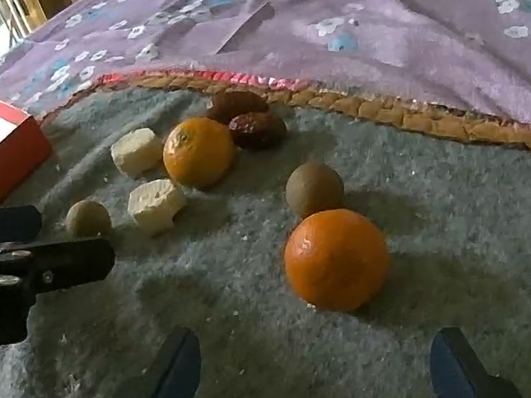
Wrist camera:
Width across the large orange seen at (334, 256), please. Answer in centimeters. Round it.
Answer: 3cm
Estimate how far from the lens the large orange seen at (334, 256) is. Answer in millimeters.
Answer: 137mm
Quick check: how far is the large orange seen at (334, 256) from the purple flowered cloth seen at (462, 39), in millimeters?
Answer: 183mm
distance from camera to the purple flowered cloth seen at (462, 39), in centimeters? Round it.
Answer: 24cm
